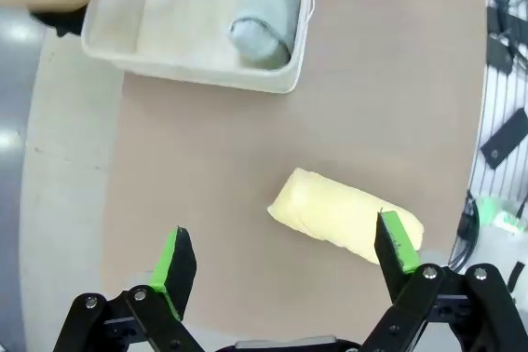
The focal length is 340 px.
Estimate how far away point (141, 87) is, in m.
0.532
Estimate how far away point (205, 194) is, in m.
0.519
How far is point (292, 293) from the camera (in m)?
0.501
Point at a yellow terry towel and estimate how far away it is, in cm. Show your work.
Pixel: (330, 211)
Edge pixels: (337, 244), (360, 190)
Size in pixels = sqrt((360 - 337)**2 + (244 - 190)**2) = 59 px
Actual size ~ 8.1 cm
Distance from the camera = focal length * actual size / size in pixels = 340 * 8.1 / 59 = 46.7 cm
